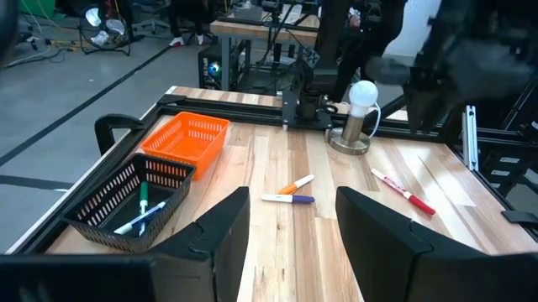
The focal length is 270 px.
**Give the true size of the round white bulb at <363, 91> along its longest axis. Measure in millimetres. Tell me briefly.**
76 millimetres.

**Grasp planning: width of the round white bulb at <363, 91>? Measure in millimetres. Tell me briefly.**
Around 53 millimetres, I'd say.

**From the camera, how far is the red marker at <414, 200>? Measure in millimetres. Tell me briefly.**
About 485 millimetres from the camera.

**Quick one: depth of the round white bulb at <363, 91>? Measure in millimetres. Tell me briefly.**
Around 553 millimetres.

